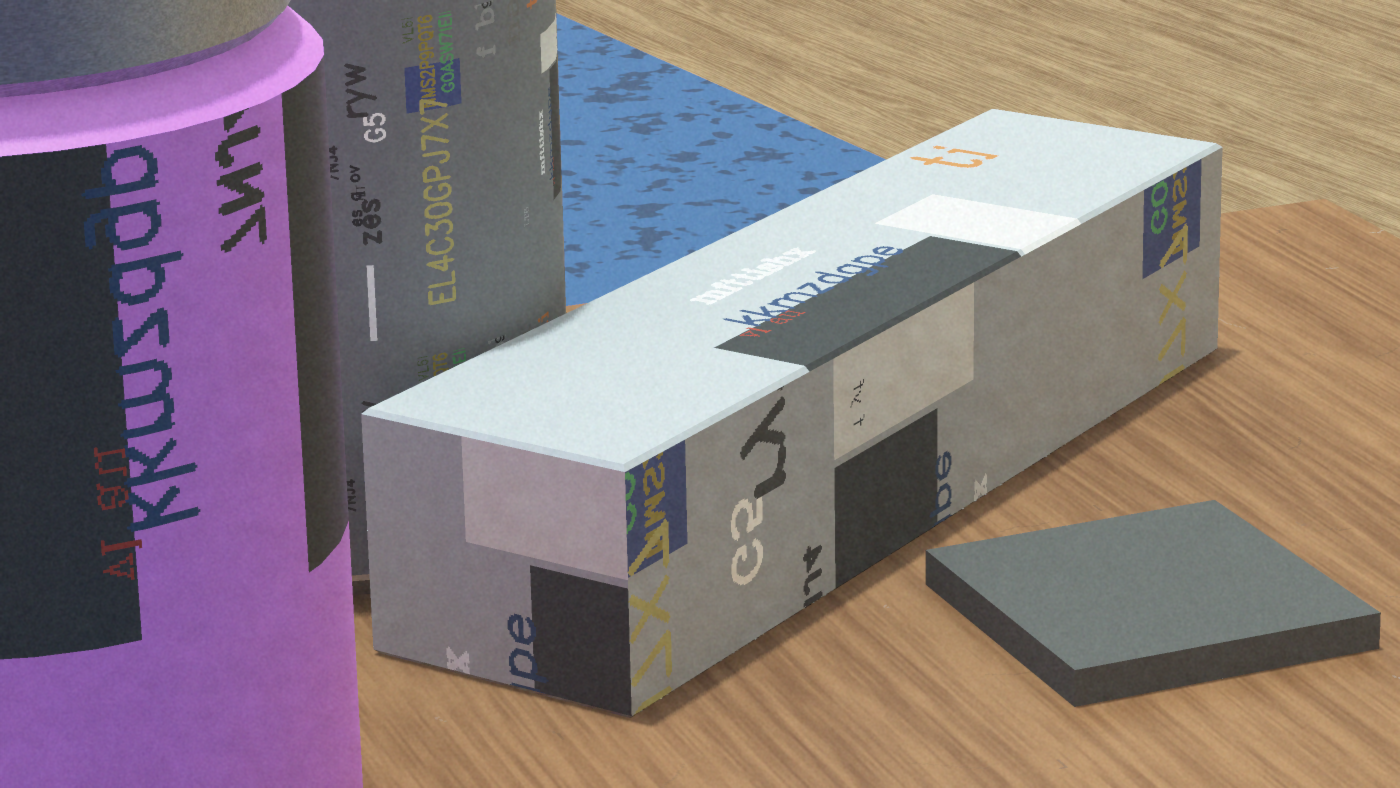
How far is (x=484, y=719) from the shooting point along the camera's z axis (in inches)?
23.09

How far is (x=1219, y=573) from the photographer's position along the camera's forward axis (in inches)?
24.31

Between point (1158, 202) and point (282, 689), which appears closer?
point (282, 689)

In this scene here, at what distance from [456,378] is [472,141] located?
0.036 meters

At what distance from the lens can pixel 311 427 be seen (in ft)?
1.539

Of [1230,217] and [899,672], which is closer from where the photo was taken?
[899,672]

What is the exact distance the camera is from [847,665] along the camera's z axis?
23.71 inches

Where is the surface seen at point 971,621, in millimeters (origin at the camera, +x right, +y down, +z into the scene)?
(41, 35, 616)

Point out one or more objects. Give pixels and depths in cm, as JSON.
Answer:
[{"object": "tile", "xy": [1150, 602], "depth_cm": 60.7}]

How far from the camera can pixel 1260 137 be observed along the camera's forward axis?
3532 mm

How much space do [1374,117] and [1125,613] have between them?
9.976ft

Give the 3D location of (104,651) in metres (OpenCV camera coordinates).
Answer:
(-0.067, 0.029, 0.453)

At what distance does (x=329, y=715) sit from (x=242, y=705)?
1.8cm

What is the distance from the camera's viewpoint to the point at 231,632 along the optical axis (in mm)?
463

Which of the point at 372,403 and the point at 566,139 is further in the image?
the point at 566,139

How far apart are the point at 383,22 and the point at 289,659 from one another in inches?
6.04

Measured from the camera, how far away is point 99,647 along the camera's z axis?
0.453 meters

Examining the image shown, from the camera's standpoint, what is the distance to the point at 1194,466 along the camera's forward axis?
0.677 meters
